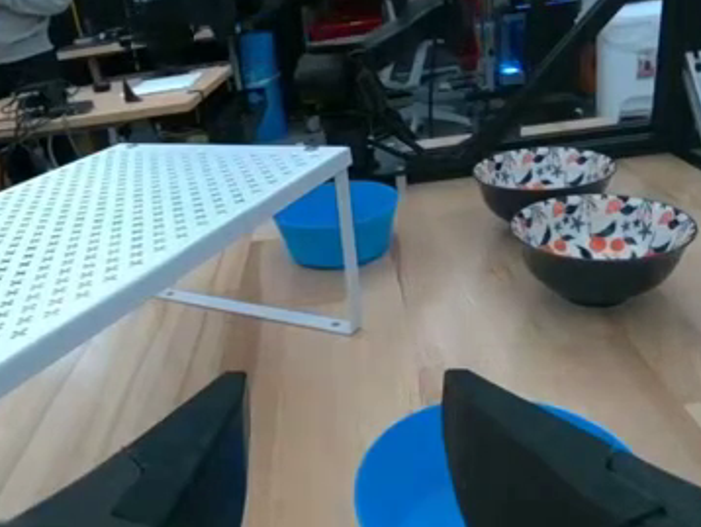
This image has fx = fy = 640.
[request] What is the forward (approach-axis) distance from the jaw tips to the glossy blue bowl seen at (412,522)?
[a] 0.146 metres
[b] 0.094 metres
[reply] a
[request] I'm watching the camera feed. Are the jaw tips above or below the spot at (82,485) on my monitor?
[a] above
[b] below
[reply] a
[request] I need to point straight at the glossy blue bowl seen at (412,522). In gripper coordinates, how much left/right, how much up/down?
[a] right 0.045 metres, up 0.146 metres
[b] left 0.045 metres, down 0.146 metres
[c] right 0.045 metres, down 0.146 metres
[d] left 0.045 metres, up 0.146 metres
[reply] c
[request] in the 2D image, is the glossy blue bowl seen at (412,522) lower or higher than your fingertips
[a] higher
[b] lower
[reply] b
